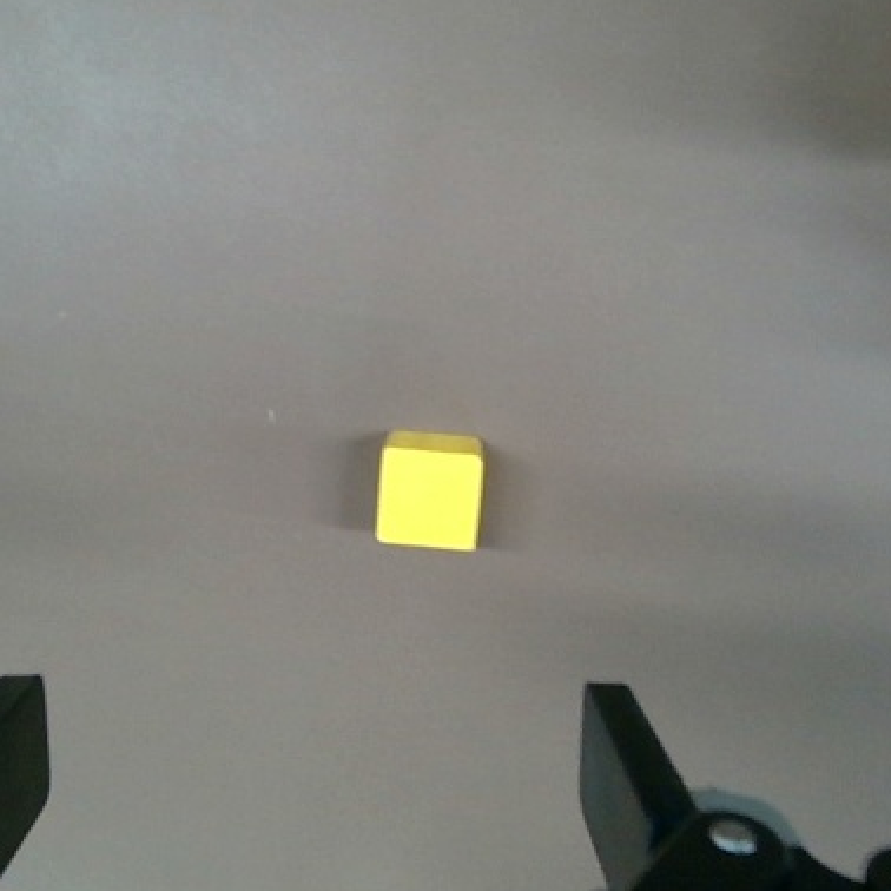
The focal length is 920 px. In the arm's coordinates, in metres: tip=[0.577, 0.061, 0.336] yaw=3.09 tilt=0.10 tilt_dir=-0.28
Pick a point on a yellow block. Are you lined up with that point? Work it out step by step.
Yellow block: at (432, 470)
Spot straight below the gripper: (416, 424)
Error right in the image ≈ 0.011 m
Error up in the image ≈ -0.014 m
Image right, in the arm's axes = (cos(yaw), sin(yaw)) = (cos(3.09), sin(3.09)) = (-0.999, 0.052)
Image up, in the arm's axes = (-sin(yaw), cos(yaw)) = (-0.052, -0.999)
Move = error right × image right + error up × image up = 0.011 × (-0.999, 0.052) + (-0.014) × (-0.052, -0.999) = (-0.010, 0.015) m
Target = tip + move = (0.577, 0.061) + (-0.010, 0.015) = (0.567, 0.076) m
Length of the move = √((-0.010)² + 0.015²) = 0.018 m
Lined up (within 0.02 m)? 0.018 < 0.02, so yes
